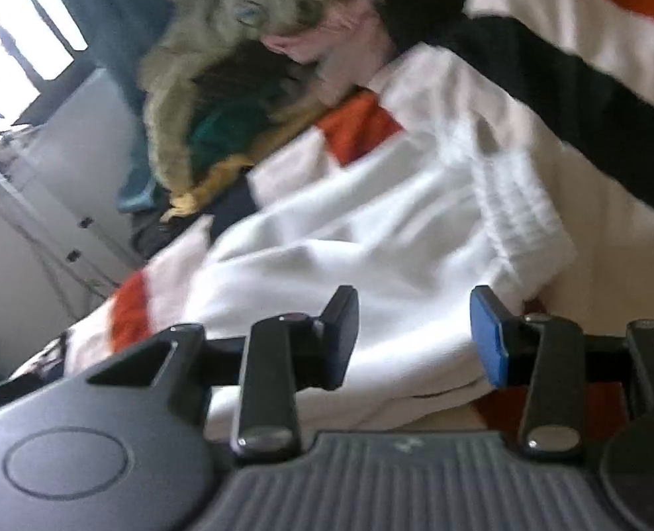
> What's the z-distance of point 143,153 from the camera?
approximately 151.2 cm
